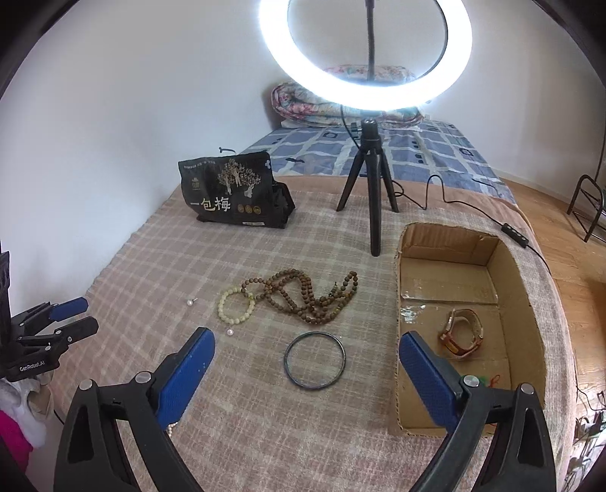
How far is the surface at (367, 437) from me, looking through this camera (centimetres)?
Approx. 17.8 cm
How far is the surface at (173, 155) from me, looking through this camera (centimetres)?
Approx. 58.8 cm
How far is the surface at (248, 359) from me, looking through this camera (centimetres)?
Approx. 25.7 cm
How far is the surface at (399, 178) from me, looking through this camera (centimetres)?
Approx. 54.7 cm
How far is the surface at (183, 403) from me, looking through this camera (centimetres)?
Approx. 6.8 cm
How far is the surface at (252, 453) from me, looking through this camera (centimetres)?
Approx. 17.8 cm
